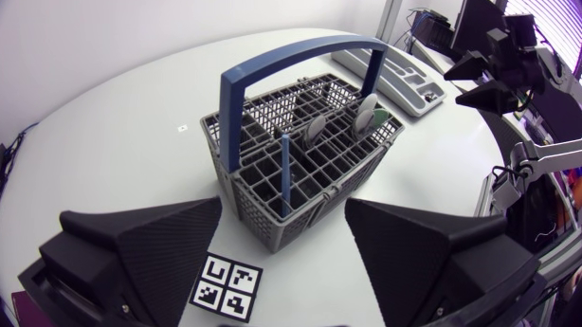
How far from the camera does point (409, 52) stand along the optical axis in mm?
1215

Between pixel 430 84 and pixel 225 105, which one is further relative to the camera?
pixel 430 84

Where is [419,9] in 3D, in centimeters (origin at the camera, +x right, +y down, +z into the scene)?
(94.1, -106.9, 103.6)

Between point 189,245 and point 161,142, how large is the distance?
13.36 inches

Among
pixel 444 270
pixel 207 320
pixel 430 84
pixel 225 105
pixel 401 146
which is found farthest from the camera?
pixel 430 84

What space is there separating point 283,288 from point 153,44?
0.72 m

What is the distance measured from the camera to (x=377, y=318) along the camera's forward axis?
21.4 cm

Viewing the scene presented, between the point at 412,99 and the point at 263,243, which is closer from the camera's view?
the point at 263,243

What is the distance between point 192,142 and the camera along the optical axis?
1.152 feet

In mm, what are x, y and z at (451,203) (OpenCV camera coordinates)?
(321, 86, 337)

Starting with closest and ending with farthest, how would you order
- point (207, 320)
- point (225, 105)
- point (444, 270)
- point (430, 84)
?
point (444, 270)
point (225, 105)
point (207, 320)
point (430, 84)

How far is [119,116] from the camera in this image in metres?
0.37

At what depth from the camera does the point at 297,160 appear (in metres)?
0.22

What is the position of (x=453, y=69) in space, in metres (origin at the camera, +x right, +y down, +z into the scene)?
(0.291, -0.158, 0.272)

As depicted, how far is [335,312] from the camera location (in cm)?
21.9

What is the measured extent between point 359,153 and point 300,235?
0.14 metres

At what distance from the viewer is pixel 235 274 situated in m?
0.18

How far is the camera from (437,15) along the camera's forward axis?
2.919 ft

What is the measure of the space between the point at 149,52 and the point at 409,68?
33.78 inches

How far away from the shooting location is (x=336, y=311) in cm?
22.0

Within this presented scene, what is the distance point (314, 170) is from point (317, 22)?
0.94 m

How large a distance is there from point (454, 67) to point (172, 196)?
0.52 meters

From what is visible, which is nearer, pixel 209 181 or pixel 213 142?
pixel 213 142
